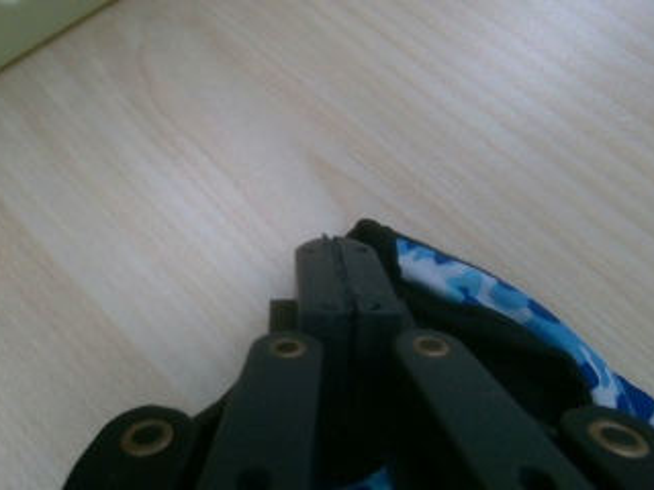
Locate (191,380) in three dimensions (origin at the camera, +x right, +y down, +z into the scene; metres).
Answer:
(-0.032, 0.032, 0.104)

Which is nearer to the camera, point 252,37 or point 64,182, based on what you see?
point 64,182

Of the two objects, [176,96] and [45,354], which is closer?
[45,354]

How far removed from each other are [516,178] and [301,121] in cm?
6.6

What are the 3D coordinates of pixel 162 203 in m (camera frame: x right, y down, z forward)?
(-0.045, -0.011, 0.117)

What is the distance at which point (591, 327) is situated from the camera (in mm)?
124

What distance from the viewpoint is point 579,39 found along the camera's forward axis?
160mm

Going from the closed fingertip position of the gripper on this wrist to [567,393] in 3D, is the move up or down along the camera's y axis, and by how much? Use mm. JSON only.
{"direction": "down", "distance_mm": 22}

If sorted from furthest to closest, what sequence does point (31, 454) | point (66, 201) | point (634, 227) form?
point (634, 227), point (66, 201), point (31, 454)

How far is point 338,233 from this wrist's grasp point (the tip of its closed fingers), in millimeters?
12

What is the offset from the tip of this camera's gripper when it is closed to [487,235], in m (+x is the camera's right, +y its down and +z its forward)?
(0.045, -0.009, 0.016)

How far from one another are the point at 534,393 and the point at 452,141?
0.251 feet

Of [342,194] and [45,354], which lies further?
[342,194]

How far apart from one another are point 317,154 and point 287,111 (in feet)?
0.06

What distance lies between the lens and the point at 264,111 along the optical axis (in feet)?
0.43

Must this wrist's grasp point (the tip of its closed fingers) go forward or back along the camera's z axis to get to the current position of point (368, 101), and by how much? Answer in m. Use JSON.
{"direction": "forward", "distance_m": 0.026}

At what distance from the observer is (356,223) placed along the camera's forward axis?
0.405ft

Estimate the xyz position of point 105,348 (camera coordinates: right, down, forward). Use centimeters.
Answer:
(-5.4, 2.5, 10.3)

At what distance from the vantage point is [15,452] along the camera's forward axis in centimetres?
9.3

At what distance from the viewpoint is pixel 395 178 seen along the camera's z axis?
13.0cm

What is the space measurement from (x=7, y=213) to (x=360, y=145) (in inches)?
3.89

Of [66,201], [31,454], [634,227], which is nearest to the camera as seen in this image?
[31,454]

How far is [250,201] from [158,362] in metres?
0.05

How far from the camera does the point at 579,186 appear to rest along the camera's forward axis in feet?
0.46

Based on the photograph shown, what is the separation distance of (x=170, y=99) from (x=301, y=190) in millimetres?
49

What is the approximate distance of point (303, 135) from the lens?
0.430ft

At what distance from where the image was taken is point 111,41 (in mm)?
132
